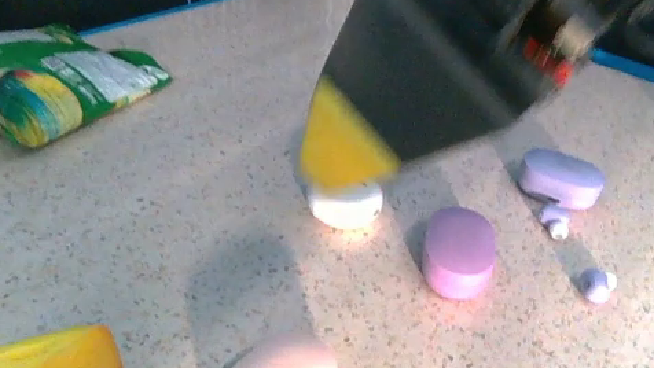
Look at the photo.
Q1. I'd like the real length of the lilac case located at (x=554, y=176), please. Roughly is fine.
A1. About 5 cm

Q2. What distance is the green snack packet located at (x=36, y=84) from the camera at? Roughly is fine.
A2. About 38 cm

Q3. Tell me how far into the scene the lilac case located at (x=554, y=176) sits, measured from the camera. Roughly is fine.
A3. About 38 cm

